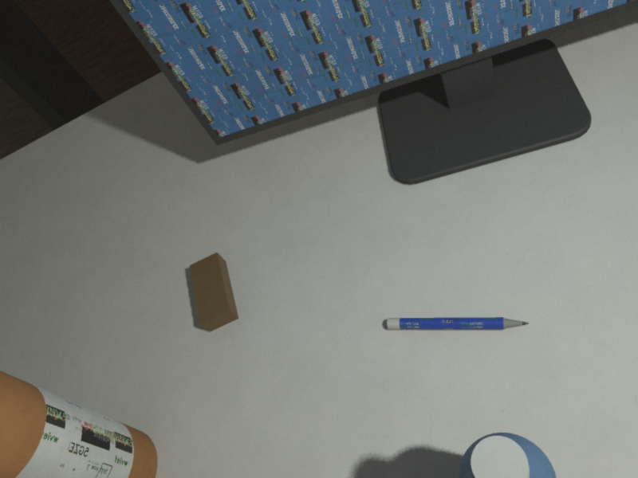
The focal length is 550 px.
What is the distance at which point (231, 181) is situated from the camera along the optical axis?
0.742m

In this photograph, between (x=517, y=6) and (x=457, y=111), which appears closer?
(x=517, y=6)

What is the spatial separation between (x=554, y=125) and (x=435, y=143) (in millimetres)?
127

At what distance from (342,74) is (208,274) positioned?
27.0 centimetres

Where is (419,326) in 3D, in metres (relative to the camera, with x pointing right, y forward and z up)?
(0.096, 0.527, -0.083)

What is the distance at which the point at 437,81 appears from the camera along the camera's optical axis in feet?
2.274

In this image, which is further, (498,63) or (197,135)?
(197,135)

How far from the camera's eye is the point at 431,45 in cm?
57.3

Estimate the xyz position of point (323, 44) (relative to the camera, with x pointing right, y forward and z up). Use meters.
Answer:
(0.004, 0.564, 0.199)

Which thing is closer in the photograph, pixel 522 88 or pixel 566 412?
pixel 566 412

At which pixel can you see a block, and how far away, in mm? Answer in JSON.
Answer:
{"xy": [213, 292], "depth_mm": 621}

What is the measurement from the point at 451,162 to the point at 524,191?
3.36 inches

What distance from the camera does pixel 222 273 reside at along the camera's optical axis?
0.633 meters

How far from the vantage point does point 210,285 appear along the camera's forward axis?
2.059ft

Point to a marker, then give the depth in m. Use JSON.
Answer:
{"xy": [453, 323], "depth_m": 0.515}

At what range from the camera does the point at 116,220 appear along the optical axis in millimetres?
782

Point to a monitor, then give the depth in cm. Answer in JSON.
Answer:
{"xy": [374, 52], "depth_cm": 57.6}

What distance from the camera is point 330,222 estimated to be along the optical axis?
2.115 feet

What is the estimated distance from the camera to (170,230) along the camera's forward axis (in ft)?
2.402

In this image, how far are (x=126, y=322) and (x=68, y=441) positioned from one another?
0.758ft
